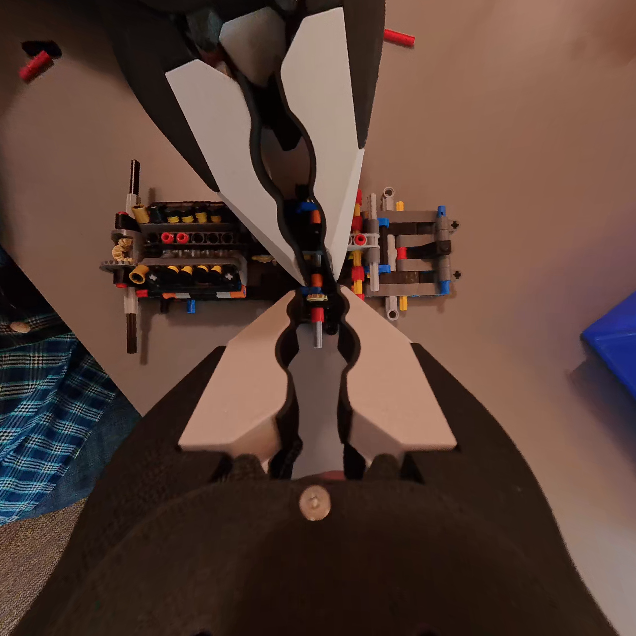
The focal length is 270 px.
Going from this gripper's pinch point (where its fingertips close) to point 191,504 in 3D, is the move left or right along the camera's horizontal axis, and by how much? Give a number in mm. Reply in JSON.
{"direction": "left", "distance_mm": 24}

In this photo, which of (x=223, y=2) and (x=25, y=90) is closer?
(x=223, y=2)

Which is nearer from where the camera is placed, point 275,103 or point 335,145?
point 335,145

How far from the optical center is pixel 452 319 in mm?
178

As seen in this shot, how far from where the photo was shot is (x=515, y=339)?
0.18m

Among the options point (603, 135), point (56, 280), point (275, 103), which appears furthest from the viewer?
point (603, 135)

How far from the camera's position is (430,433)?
66 millimetres

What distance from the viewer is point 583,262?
0.607 feet

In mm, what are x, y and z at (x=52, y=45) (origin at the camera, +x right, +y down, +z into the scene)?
(-186, -191, 187)

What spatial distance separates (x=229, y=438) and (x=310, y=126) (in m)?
0.11

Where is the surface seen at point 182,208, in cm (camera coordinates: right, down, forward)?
(-7.7, -6.2, 15.1)

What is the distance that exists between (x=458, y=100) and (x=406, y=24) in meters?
0.07

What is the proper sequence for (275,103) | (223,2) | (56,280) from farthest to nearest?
1. (56,280)
2. (275,103)
3. (223,2)

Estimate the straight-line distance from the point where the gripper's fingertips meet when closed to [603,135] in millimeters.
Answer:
245

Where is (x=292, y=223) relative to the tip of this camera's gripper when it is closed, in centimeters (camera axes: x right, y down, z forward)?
(-1.6, -4.2, 0.9)

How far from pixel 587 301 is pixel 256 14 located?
245 millimetres

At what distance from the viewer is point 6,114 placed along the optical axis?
0.605ft

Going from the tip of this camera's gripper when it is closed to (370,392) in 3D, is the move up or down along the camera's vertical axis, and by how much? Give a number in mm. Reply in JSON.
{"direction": "down", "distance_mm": 36}

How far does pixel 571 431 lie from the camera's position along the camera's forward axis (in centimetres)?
17.2

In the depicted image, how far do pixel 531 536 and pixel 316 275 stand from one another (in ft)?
0.42

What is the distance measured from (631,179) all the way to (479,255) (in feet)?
0.42

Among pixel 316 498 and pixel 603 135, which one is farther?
pixel 603 135

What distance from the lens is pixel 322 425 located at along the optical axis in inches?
6.64

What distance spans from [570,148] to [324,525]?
11.19 inches

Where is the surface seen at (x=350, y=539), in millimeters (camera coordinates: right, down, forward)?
(5, 37, 45)

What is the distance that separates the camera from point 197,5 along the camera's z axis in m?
0.09

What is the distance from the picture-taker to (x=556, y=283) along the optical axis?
18.3cm
